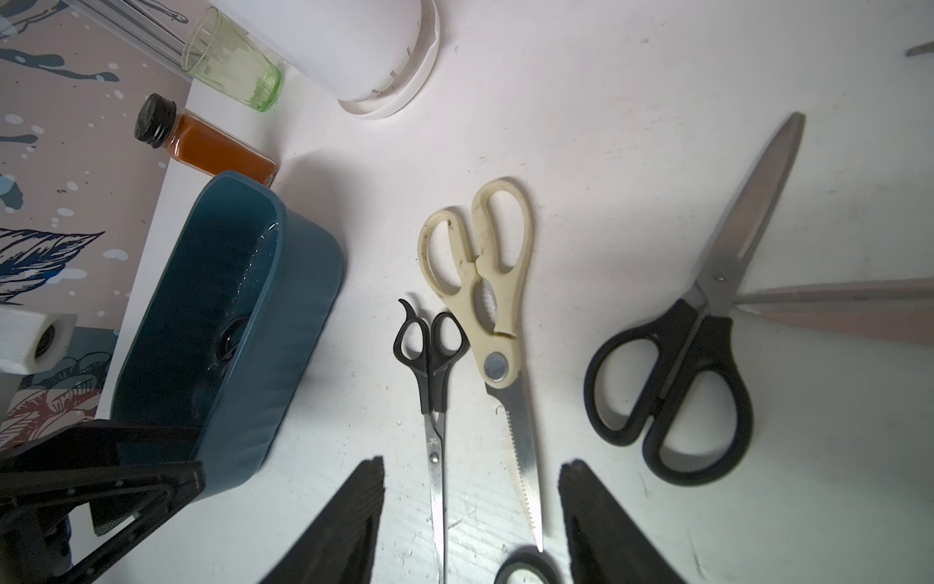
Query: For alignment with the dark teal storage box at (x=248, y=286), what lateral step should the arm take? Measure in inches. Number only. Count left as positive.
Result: 8.4
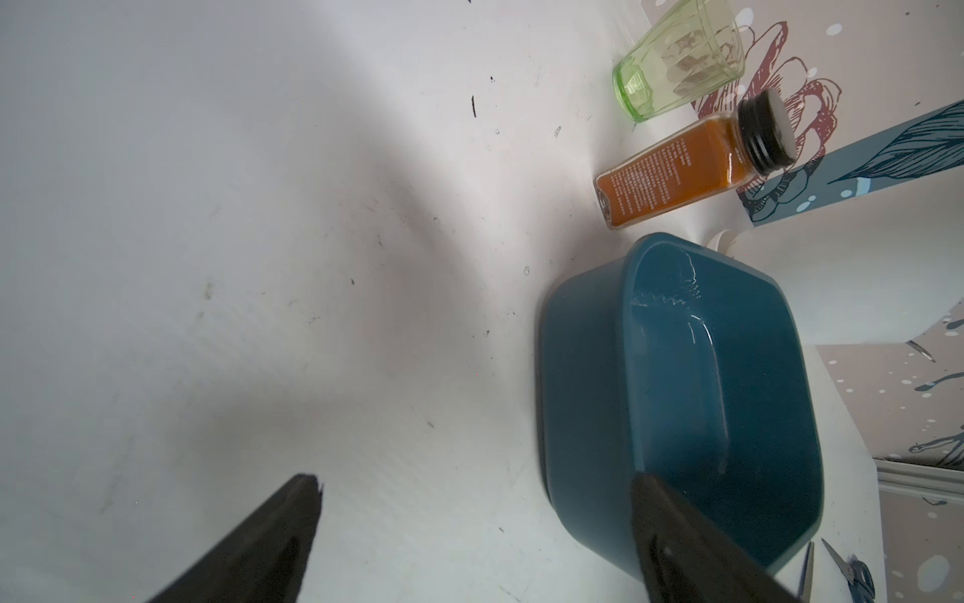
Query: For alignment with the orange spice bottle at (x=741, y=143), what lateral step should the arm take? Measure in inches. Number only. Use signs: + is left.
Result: -5.9
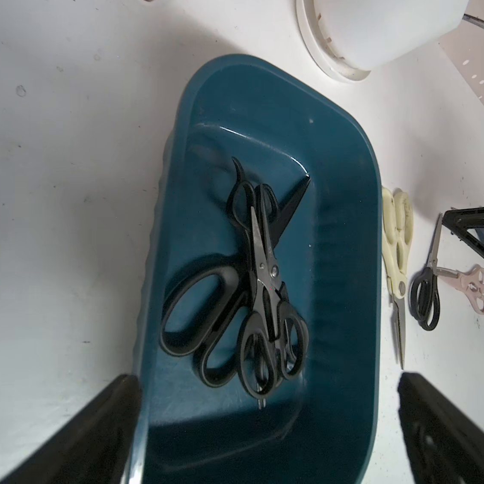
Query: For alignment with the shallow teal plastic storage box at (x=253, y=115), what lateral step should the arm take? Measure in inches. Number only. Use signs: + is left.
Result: 0.5
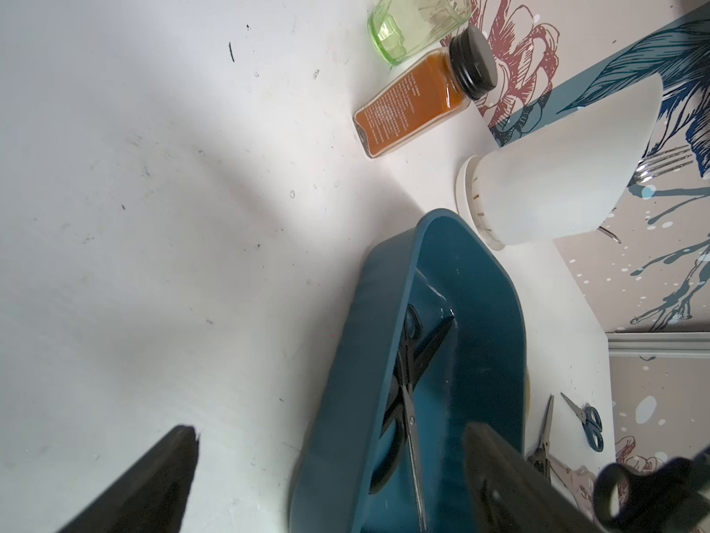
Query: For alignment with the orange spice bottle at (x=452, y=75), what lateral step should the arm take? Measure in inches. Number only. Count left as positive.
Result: -3.3
